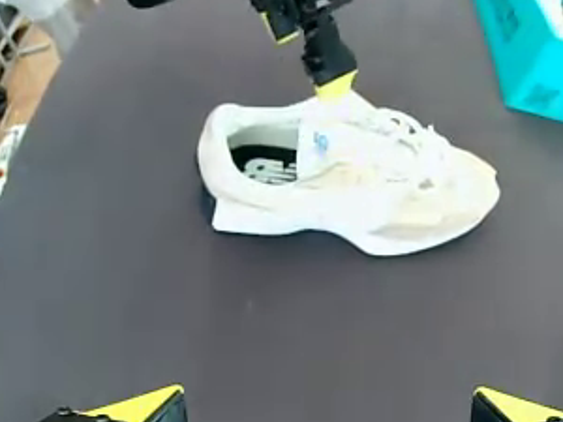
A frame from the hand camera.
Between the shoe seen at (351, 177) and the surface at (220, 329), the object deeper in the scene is the surface at (220, 329).
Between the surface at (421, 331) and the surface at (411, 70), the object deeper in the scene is the surface at (411, 70).
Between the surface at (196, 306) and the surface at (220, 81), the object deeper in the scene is the surface at (220, 81).
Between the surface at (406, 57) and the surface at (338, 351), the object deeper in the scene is the surface at (406, 57).
